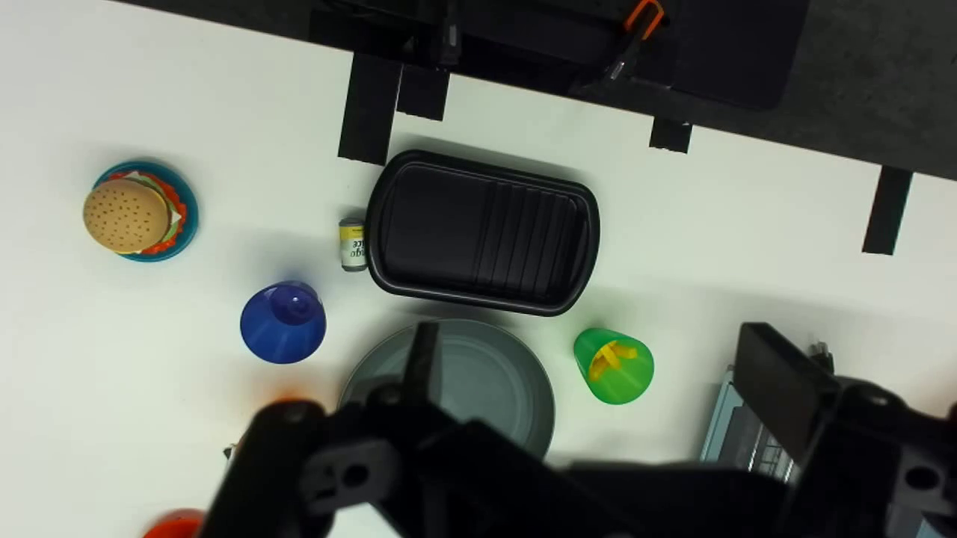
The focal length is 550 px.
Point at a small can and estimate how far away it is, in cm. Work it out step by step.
Pixel: (350, 225)
Edges: (350, 217), (354, 271)
Apparent size = sqrt((354 - 350)^2 + (271 - 217)^2) = 54 px
Physical size ≈ 5.7 cm
Distance from the camera = focal length * physical size / apparent size = 550 * 5.7 / 54 = 58.1 cm
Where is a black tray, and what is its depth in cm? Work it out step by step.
Pixel: (483, 230)
Edges: (367, 214), (595, 259)
Apparent size = sqrt((595 - 367)^2 + (259 - 214)^2) = 232 px
Physical size ≈ 25.8 cm
Distance from the camera = focal length * physical size / apparent size = 550 * 25.8 / 232 = 61.2 cm
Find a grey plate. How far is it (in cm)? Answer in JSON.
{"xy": [490, 387], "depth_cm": 65.5}
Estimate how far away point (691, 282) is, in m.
0.678
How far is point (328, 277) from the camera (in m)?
0.606
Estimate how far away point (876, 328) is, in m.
0.740
